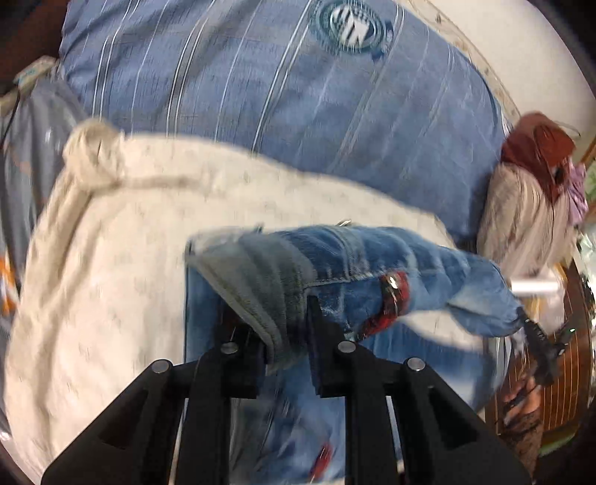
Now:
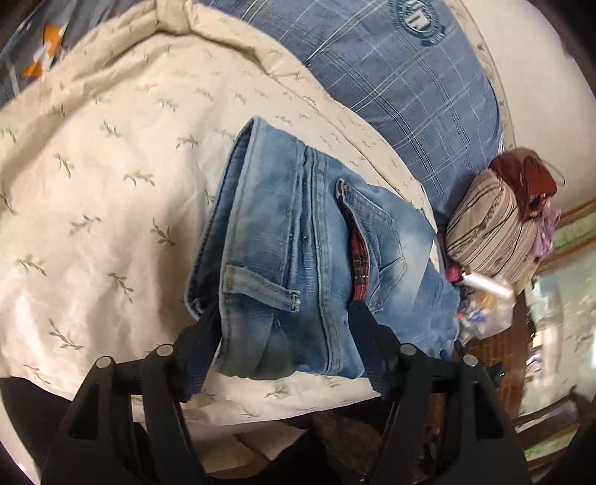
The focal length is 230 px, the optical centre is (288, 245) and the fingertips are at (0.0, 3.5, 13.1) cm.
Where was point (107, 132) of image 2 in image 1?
[84, 356]
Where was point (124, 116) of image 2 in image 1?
[90, 337]
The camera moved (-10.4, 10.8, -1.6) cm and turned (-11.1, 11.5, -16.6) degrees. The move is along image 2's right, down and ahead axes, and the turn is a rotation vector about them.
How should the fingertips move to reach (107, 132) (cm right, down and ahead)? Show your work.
Same point in image 1: (84, 356)
Lens distortion: too large to triangulate
Estimated depth ≈ 12.0 cm
Right of the camera ≈ -14.0 cm
Down from the camera ≈ -8.7 cm
From the fingertips = (right, down, depth) − fingertips = (-14.0, -8.7, 12.0) − (0.0, 3.5, 13.1) = (-14.0, -12.2, -1.1) cm
Between the fingers? no
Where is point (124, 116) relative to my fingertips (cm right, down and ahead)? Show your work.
Same point in image 1: (90, 337)
Lens distortion: too large to triangulate
Estimated depth ≈ 13.1 cm
Right of the camera ≈ -13.5 cm
Down from the camera ≈ -10.5 cm
From the fingertips = (right, down, depth) − fingertips = (-13.5, -10.5, 13.1) − (0.0, 3.5, 13.1) = (-13.5, -14.0, 0.0) cm
Between the fingers? no
